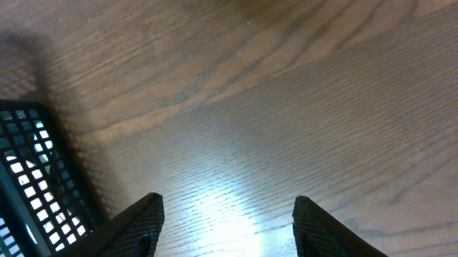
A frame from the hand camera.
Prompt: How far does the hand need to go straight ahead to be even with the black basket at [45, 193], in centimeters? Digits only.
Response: 10.3

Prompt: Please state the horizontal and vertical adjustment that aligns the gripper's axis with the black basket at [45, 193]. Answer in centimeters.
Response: left by 17.6 / down by 7.9

